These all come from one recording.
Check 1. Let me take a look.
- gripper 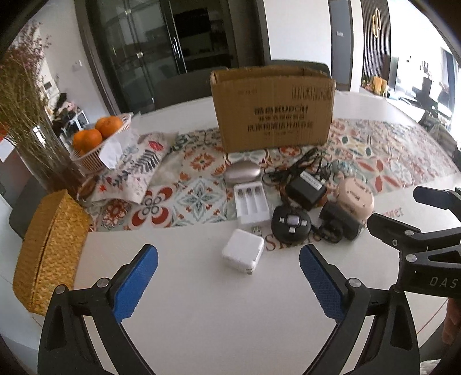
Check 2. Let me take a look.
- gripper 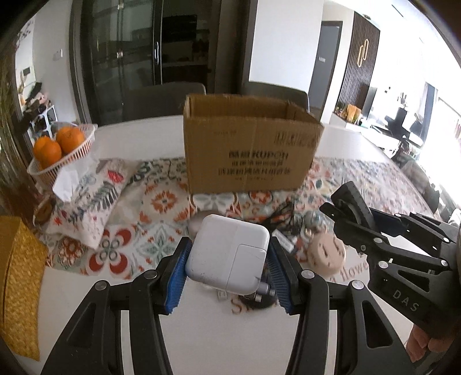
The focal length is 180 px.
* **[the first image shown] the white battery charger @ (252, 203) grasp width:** 5 cm
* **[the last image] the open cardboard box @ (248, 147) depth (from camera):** 26 cm
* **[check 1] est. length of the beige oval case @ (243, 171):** 6 cm
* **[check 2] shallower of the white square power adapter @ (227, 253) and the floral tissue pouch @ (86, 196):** the white square power adapter
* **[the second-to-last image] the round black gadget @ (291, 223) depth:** 21 cm
